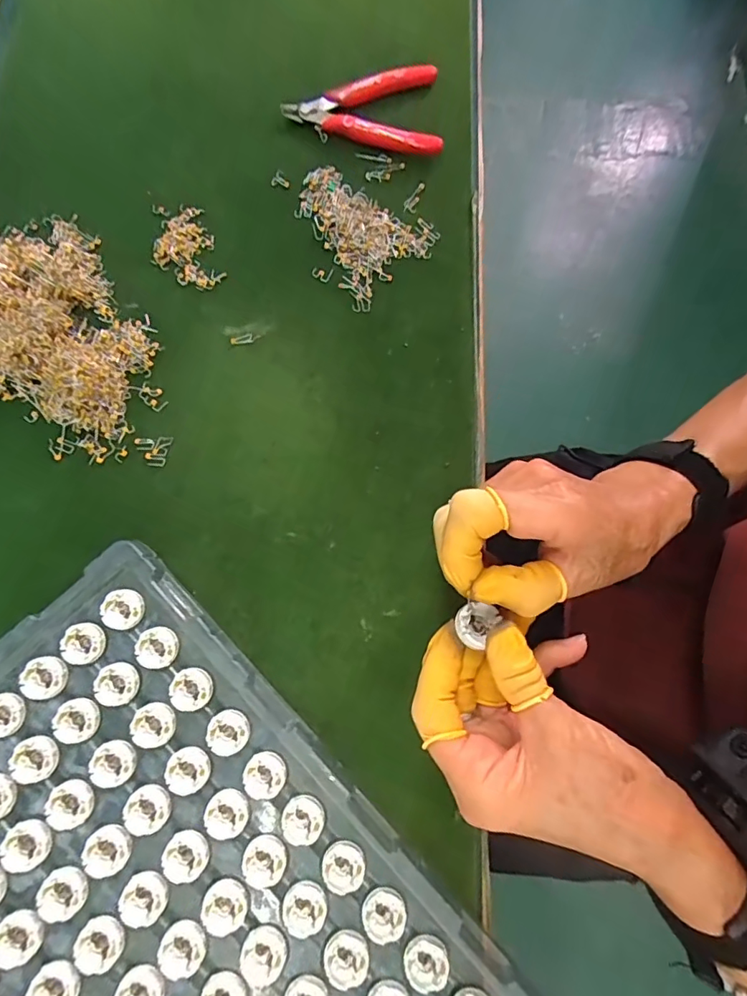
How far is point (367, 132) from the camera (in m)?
0.380
